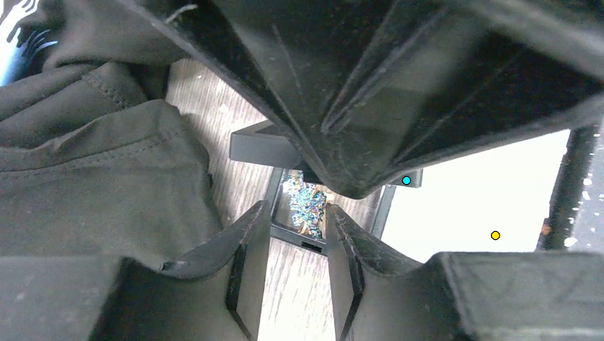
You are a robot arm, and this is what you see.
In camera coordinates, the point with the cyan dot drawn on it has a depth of 10 cm.
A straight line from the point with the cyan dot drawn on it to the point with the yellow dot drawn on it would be 9 cm long.
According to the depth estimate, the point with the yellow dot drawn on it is 16 cm from the camera.
